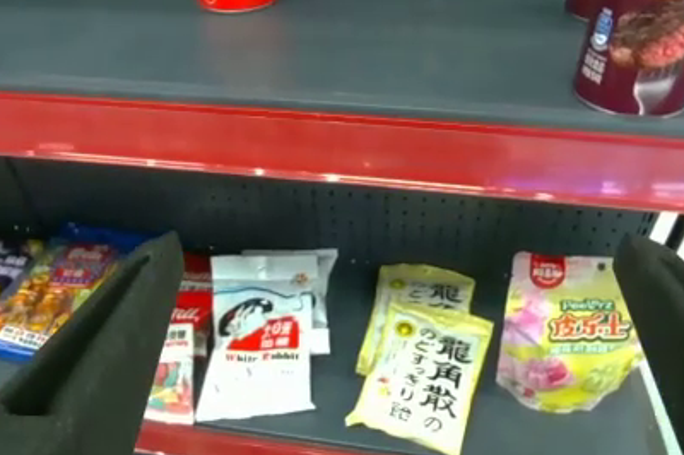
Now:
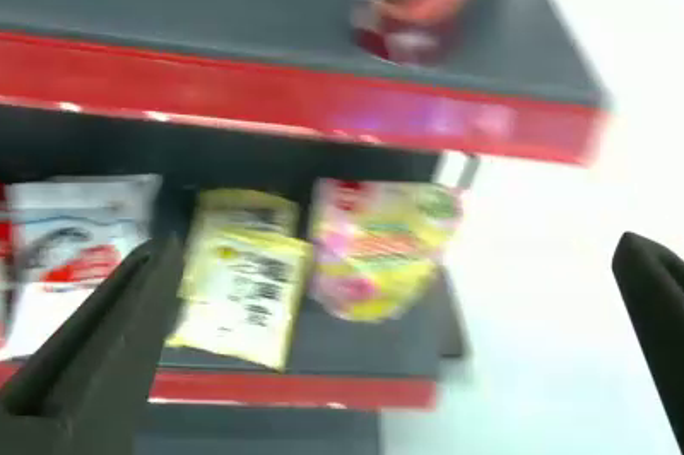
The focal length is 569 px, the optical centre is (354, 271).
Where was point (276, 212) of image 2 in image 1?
[456, 289]
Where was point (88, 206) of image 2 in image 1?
[274, 278]
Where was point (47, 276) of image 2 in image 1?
[233, 344]
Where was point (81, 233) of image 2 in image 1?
[266, 304]
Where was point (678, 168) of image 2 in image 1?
out of view
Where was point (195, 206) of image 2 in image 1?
[378, 280]
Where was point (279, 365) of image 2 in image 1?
[458, 454]
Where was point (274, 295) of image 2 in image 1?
[455, 376]
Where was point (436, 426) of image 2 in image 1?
out of view
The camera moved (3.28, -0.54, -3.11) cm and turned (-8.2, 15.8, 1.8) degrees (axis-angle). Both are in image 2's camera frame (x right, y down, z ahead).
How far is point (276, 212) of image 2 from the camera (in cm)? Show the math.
Match in image 1: (456, 289)
Lens distortion: small
Corrected for the turn = (456, 289) rotated by (8.2, -15.8, -1.8) degrees = (297, 206)
Disparity in x = 297 - 276 = 21 px
Pixels from centre = 297 - 354 = -57 px
Depth = (focal length · move right - pixels from centre · move ahead) / disparity = (569 · 3.28 - (-57) · (-3.11)) / 21 = (1866.32 - 177.27) / 21 = 1689.05 / 21 = 80.4 cm
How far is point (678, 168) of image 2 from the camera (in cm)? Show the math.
Match in image 1: out of view, so can't triangulate
Depth ≈ 192.8 cm
